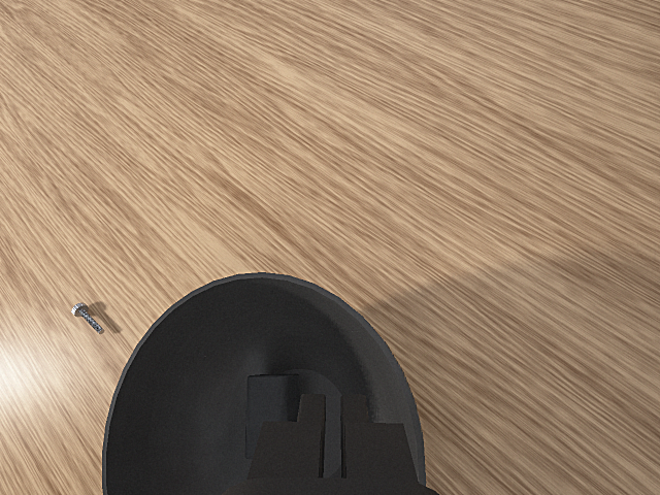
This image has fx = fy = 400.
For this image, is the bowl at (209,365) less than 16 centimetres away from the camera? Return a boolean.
false
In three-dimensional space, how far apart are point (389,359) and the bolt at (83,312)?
roughly 28.4 centimetres
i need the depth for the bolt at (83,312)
roughly 34.4 centimetres
